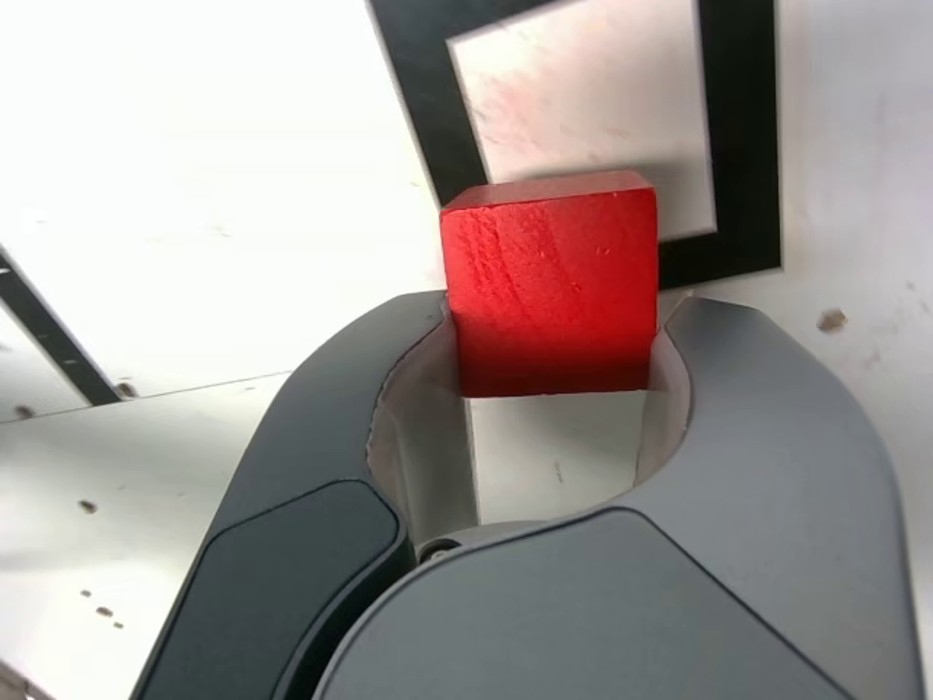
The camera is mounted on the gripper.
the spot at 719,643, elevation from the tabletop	14 centimetres
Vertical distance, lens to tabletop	17 centimetres
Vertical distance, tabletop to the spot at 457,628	14 centimetres
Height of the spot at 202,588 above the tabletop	14 centimetres
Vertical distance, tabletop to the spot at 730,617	14 centimetres
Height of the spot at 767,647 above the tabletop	14 centimetres
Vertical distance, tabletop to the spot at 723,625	14 centimetres
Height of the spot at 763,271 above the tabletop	0 centimetres
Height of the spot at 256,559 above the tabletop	13 centimetres
